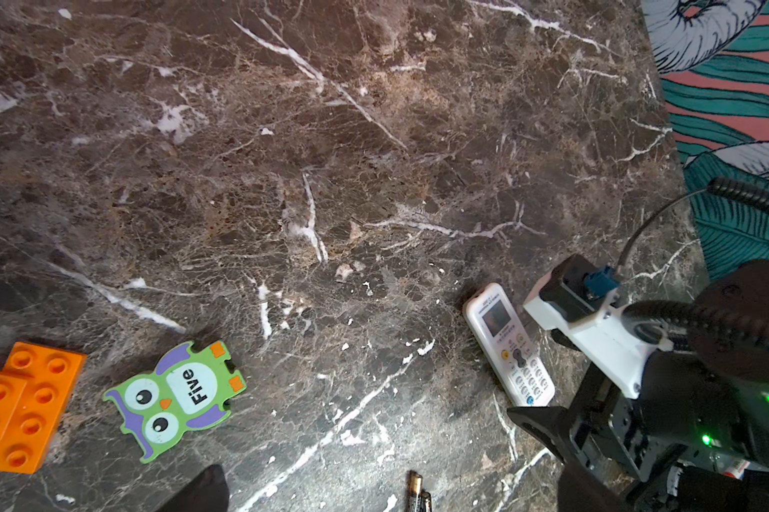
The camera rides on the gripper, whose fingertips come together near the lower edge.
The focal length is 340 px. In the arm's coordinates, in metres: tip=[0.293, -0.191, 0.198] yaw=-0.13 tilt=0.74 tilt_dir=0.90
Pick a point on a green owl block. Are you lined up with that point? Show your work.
Green owl block: pixel (171, 400)
Spot straight below the gripper: (284, 396)
Gap right in the picture: about -0.071 m
Gap up in the picture: about 0.004 m
Picture right, in the arm's axes = (cos(yaw), sin(yaw)) = (cos(-0.13), sin(-0.13)) = (0.992, -0.130)
Picture up, in the arm's axes = (-sin(yaw), cos(yaw)) = (0.130, 0.992)
Move = gap right * picture right + gap up * picture up = -0.071 * (0.992, -0.130) + 0.004 * (0.130, 0.992) = (-0.070, 0.013) m
New position = tip + move = (0.293, -0.191) + (-0.070, 0.013) = (0.223, -0.178) m
Distance to move = sqrt((-0.070)^2 + 0.013^2) = 0.071 m
Lined up (within 0.02 m)? 0.071 >= 0.02, so no
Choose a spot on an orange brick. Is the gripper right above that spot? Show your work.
Orange brick: pixel (51, 367)
Spot straight below the gripper: (284, 396)
Gap right in the picture: about -0.133 m
Gap up in the picture: about 0.025 m
Picture right, in the arm's axes = (cos(yaw), sin(yaw)) = (cos(-0.13), sin(-0.13)) = (0.992, -0.130)
Picture up, in the arm's axes = (-sin(yaw), cos(yaw)) = (0.130, 0.992)
Move = gap right * picture right + gap up * picture up = -0.133 * (0.992, -0.130) + 0.025 * (0.130, 0.992) = (-0.129, 0.042) m
New position = tip + move = (0.293, -0.191) + (-0.129, 0.042) = (0.164, -0.149) m
Distance to move = sqrt((-0.129)^2 + 0.042^2) = 0.136 m
Lined up (within 0.02 m)? 0.136 >= 0.02, so no
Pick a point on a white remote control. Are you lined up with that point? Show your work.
White remote control: pixel (495, 323)
Spot straight below the gripper: (284, 396)
Gap right in the picture: about 0.193 m
Gap up in the picture: about 0.054 m
Picture right, in the arm's axes = (cos(yaw), sin(yaw)) = (cos(-0.13), sin(-0.13)) = (0.992, -0.130)
Picture up, in the arm's axes = (-sin(yaw), cos(yaw)) = (0.130, 0.992)
Move = gap right * picture right + gap up * picture up = 0.193 * (0.992, -0.130) + 0.054 * (0.130, 0.992) = (0.198, 0.028) m
New position = tip + move = (0.293, -0.191) + (0.198, 0.028) = (0.491, -0.163) m
Distance to move = sqrt(0.198^2 + 0.028^2) = 0.200 m
Lined up (within 0.02 m)? 0.200 >= 0.02, so no
